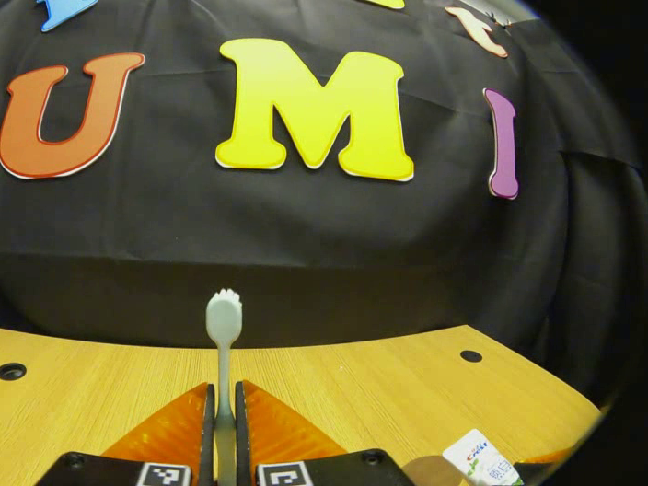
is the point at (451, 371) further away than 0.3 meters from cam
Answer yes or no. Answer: yes
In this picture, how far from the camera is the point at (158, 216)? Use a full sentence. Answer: From the viewpoint of this photo, the point at (158, 216) is 0.386 meters away.
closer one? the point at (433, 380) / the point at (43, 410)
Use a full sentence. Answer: Between the point at (43, 410) and the point at (433, 380), the nearer to the camera turns out to be the point at (43, 410).
